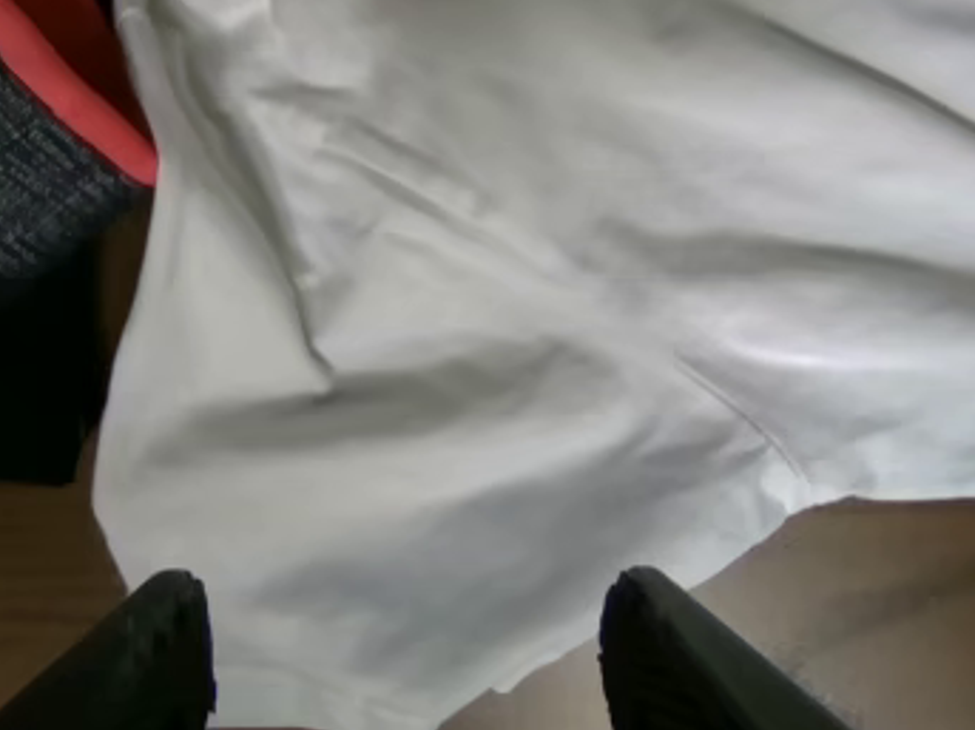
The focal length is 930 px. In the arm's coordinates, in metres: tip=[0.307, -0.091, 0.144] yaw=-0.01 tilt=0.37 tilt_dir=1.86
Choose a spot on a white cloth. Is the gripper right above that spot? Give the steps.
White cloth: at (731, 103)
Spot straight below the gripper: (470, 360)
Error right in the image ≈ 0.064 m
Error up in the image ≈ 0.066 m
Image right, in the arm's axes = (cos(yaw), sin(yaw)) = (cos(-0.01), sin(-0.01)) = (1.000, -0.010)
Image up, in the arm's axes = (-sin(yaw), cos(yaw)) = (0.010, 1.000)
Move = error right × image right + error up × image up = 0.064 × (1.000, -0.010) + 0.066 × (0.010, 1.000) = (0.065, 0.065) m
Goal = tip + move = (0.307, -0.091) + (0.065, 0.065) = (0.372, -0.026) m
Distance to move = √(0.065² + 0.065²) = 0.092 m
Lined up (within 0.02 m)? 0.092 ≥ 0.02, so no
